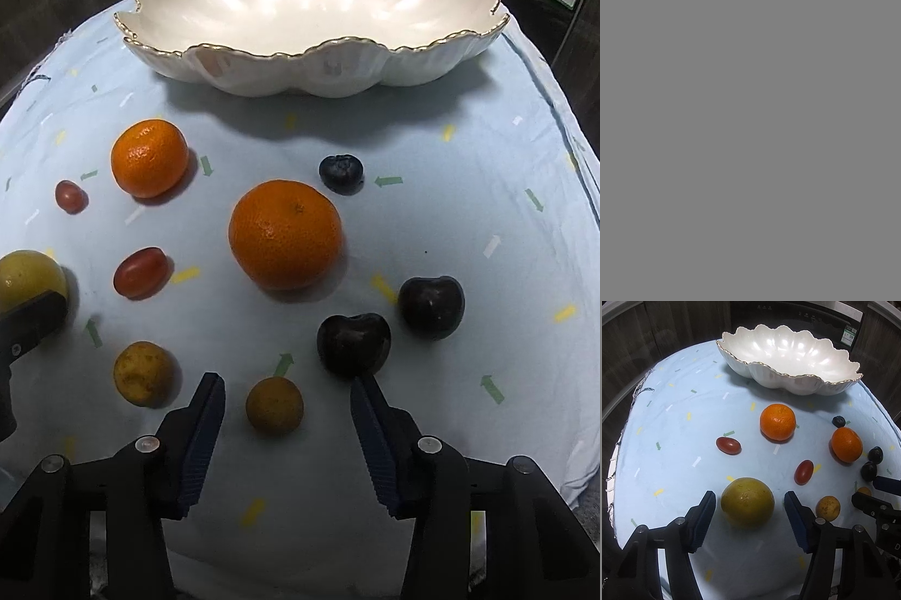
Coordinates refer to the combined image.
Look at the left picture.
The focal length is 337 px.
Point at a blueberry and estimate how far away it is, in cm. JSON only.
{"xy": [341, 174], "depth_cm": 15.6}
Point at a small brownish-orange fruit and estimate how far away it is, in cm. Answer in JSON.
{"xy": [275, 404], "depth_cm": 11.9}
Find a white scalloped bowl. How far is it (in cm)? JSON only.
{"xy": [310, 19], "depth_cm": 21.9}
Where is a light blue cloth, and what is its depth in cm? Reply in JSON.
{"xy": [474, 253], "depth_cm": 14.5}
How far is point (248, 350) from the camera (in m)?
0.141
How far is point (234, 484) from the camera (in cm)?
12.3
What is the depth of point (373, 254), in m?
0.150
